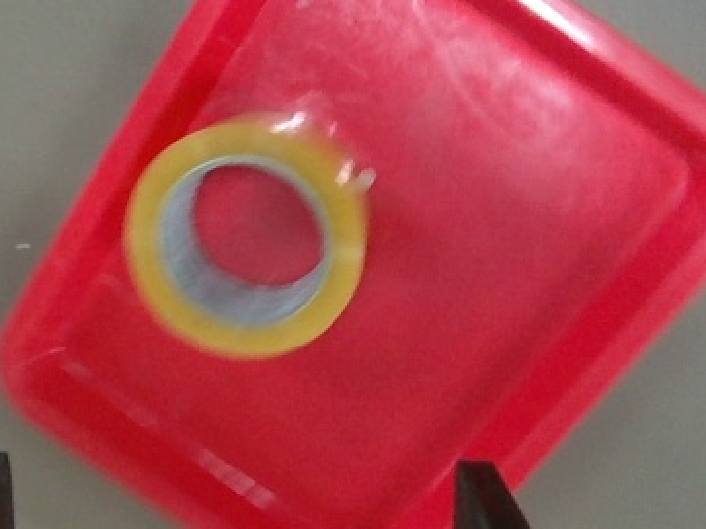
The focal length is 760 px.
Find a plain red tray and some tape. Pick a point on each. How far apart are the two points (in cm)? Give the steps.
Plain red tray: at (564, 190), depth ~ 36.7 cm
Tape: at (235, 317), depth ~ 36.6 cm
Gap in the image plane ~ 17.2 cm
Depth gap = 36.7 - 36.6 = 0.1 cm
Distance = sqrt(gap in the image plane**2 + depth gap**2) = sqrt(17.2**2 + 0.1**2) = 17.2 cm
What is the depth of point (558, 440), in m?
0.366
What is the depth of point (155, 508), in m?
0.450
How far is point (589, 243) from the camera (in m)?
0.371
